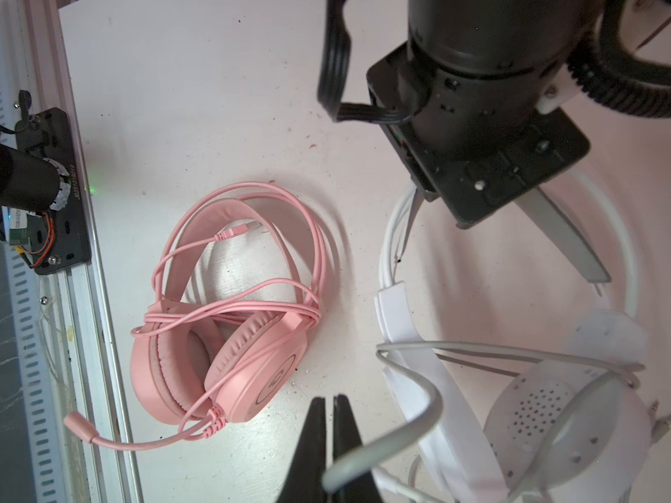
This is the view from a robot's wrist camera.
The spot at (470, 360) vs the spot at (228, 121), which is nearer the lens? I'd say the spot at (470, 360).
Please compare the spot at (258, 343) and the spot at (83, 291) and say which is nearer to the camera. The spot at (258, 343) is closer to the camera.
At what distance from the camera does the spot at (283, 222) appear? It's roughly 13.0 inches from the lens.
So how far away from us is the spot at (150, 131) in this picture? Around 14.1 inches.
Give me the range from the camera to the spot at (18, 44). 15.4 inches.
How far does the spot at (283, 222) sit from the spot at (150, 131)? Estimated: 8.4 inches.
